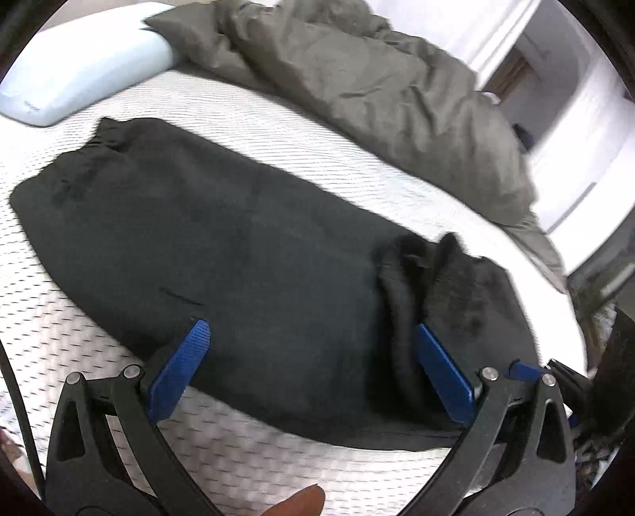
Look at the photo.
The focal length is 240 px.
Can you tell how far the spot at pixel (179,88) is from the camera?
34.3 cm, roughly.

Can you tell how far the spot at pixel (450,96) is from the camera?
41.6 cm, roughly.

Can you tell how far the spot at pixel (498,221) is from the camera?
55.8 cm, roughly.

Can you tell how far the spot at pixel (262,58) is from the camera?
38.6 cm, roughly.

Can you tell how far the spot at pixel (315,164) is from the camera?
34.7 cm, roughly.

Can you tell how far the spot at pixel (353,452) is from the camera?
13.2 cm, roughly.

